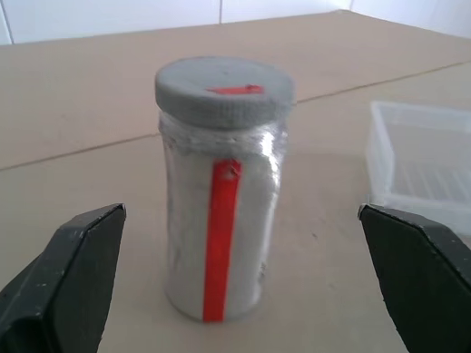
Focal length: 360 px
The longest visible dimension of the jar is 12 cm.
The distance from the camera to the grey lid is 13 cm.
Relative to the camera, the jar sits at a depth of 14 cm.
